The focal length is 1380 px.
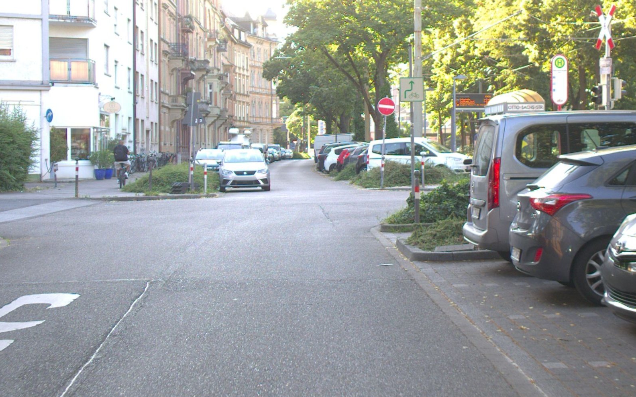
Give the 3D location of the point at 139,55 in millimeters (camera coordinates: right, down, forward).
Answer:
(-9844, -7860, 75755)

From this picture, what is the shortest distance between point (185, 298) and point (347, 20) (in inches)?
2227

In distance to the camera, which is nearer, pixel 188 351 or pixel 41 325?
pixel 188 351

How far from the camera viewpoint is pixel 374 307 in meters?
13.0

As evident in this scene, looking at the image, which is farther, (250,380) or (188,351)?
(188,351)

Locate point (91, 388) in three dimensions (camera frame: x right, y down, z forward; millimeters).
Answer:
(-1439, 1201, 8747)

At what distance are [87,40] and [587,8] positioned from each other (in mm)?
22785

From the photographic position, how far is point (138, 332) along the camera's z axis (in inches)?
449

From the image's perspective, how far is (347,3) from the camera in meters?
68.1

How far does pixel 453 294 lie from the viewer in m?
14.1

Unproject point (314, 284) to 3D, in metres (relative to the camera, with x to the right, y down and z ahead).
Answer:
(-0.03, 0.92, 14.88)

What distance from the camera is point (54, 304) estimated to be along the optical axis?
1333cm

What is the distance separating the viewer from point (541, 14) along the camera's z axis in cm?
6969

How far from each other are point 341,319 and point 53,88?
1859 inches

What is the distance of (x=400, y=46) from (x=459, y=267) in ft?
163

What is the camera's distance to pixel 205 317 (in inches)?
482

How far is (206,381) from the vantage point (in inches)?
357

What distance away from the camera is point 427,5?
5816 centimetres

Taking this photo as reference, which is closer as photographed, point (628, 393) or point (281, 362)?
point (628, 393)

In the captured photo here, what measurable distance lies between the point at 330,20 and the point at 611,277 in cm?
5730

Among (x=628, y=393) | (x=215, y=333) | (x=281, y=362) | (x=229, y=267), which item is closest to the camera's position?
(x=628, y=393)

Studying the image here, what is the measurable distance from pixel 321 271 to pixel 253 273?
2.66 feet

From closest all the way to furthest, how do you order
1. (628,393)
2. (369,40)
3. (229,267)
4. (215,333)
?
(628,393)
(215,333)
(229,267)
(369,40)
